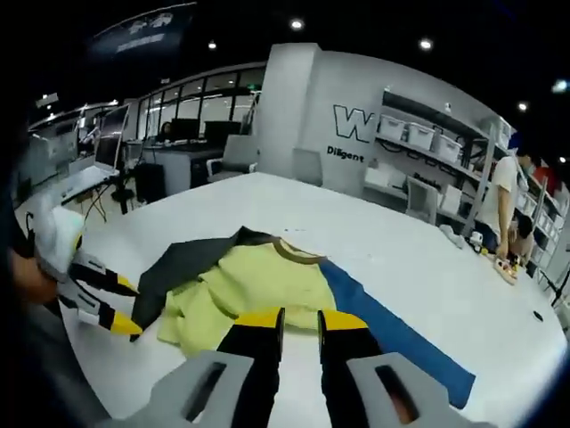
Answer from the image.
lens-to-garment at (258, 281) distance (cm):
31
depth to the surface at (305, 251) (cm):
45
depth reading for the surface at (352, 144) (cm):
232
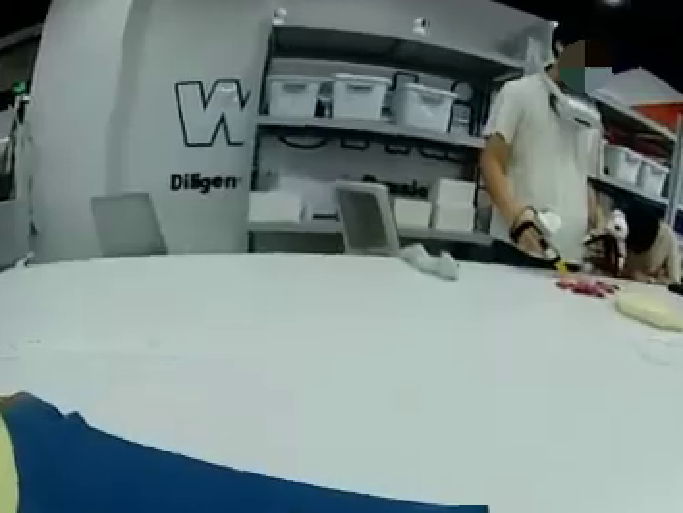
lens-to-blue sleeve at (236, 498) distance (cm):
22
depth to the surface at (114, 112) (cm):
215
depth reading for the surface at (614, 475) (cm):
24
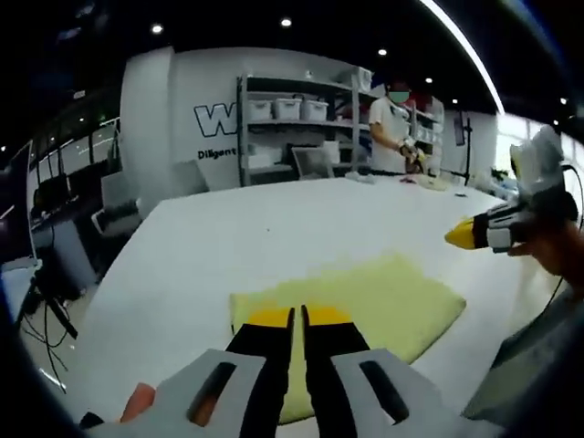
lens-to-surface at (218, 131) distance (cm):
223
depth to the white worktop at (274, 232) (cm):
53
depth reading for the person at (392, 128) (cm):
135
